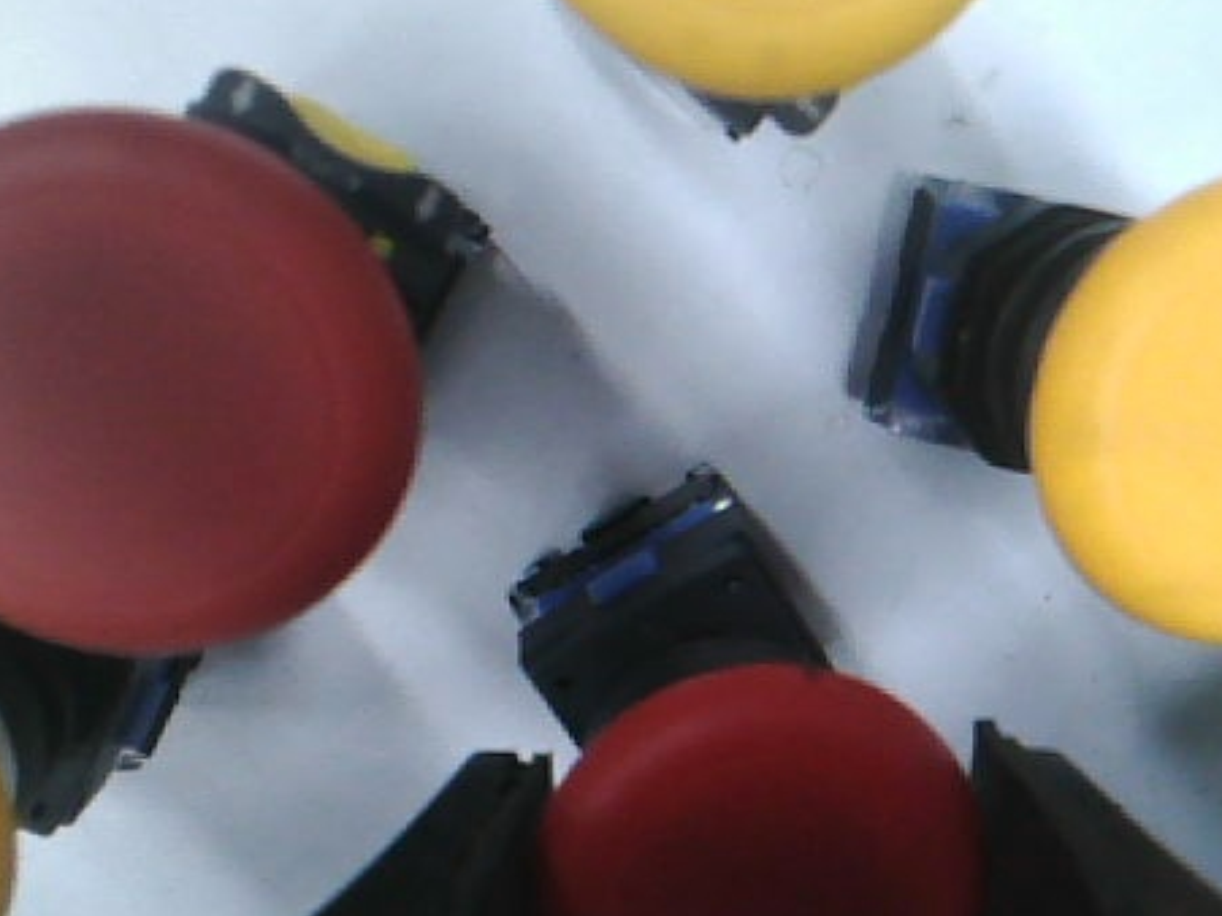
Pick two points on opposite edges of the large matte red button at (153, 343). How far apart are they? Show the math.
Real span ≈ 3.7 cm
Edges: (153, 117), (153, 651)
Span in the image = 651 − 117 = 534 px
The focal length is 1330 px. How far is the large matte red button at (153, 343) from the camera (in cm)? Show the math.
Distance from the camera = focal length × real span / span in the image = 1330 × 3.7 / 534 = 9.2 cm
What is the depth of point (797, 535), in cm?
18.0
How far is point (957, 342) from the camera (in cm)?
13.9
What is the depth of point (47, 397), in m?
0.091
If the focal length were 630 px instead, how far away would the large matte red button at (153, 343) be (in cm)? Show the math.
Distance from the camera = focal length × real span / span in the image = 630 × 3.7 / 534 = 4.4 cm
